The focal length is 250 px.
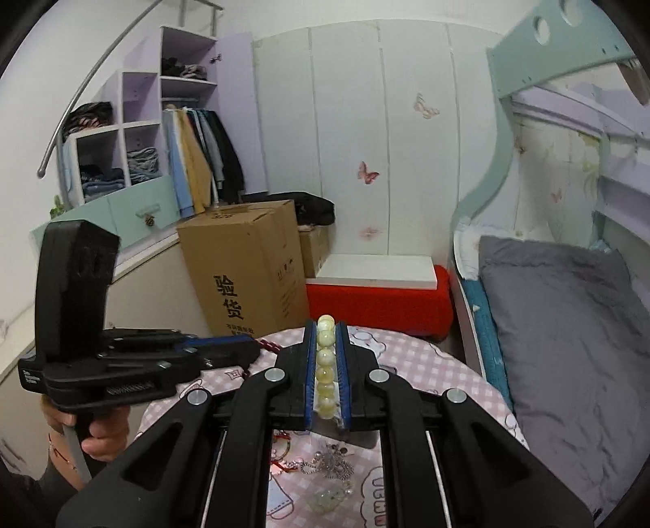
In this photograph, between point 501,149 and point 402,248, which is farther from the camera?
point 402,248

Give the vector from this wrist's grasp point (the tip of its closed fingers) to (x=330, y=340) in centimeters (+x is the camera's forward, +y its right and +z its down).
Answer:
(-2.2, 0.2, -0.3)

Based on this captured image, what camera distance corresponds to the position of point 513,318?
2.209 feet

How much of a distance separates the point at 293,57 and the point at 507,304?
5.371 feet

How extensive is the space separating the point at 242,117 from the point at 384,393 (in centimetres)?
159.0

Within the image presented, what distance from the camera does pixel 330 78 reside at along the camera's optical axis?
1108 mm

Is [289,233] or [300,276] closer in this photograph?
[289,233]

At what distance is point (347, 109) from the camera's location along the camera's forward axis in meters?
1.172

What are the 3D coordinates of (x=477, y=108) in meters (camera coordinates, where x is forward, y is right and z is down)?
(0.955, 0.819, -0.833)

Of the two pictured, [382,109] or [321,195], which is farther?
[321,195]

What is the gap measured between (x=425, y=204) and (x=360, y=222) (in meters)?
0.394

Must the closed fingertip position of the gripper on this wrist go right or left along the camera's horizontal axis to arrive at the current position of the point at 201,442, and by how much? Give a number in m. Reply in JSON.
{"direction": "left", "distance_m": 0.034}

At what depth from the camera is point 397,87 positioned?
104.4 centimetres

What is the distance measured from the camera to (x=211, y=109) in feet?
4.114

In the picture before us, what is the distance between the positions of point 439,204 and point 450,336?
73.8cm

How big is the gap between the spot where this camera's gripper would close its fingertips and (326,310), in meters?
1.212

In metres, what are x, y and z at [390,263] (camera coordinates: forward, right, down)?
(1.374, 0.372, -0.006)

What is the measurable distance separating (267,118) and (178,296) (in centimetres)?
110.7

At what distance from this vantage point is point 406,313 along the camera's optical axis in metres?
1.203

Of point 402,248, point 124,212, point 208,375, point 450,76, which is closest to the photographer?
point 208,375

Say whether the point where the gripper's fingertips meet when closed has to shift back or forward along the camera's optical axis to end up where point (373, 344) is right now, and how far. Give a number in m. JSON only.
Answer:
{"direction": "forward", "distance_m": 0.288}

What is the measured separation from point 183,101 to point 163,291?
3.737 feet

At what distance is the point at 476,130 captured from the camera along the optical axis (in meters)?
1.017

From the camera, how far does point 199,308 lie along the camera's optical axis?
112.5 cm

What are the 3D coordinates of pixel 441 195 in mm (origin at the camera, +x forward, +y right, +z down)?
(1243, 647, -381)

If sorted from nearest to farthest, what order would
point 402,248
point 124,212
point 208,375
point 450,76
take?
point 208,375 → point 124,212 → point 450,76 → point 402,248

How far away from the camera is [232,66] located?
43.74 inches
